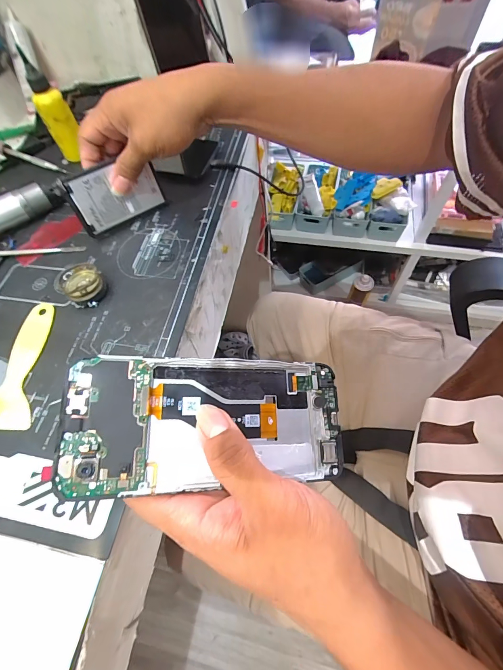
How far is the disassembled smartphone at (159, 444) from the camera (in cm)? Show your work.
Edge pixels: (60, 428), (339, 428)
Actual span parallel to the image plane ~ 16.4 cm
Span in pixels = 339 - 60 = 279 px
Focal length ~ 320 px
Depth = focal length * actual span / span in pixels = 320 * 16.4 / 279 = 18.8 cm
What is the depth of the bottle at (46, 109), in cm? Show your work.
Edge pixels: (16, 46), (80, 155)
Actual span parallel to the image plane ~ 15.4 cm
Span in pixels = sqrt((80 - 16)**2 + (155 - 46)**2) = 126 px
Depth = focal length * actual span / span in pixels = 320 * 15.4 / 126 = 39.1 cm
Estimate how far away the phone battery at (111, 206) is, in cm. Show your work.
Edge pixels: (73, 209), (155, 175)
Actual span parallel to the image plane ~ 9.6 cm
Span in pixels = sqrt((155 - 73)**2 + (209 - 175)**2) = 89 px
Depth = focal length * actual span / span in pixels = 320 * 9.6 / 89 = 34.5 cm
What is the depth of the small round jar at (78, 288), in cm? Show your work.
Edge pixels: (65, 269), (99, 302)
Actual span parallel to the image plane ~ 4.7 cm
Span in pixels = sqrt((99 - 65)**2 + (302 - 269)**2) = 47 px
Depth = focal length * actual span / span in pixels = 320 * 4.7 / 47 = 32.0 cm
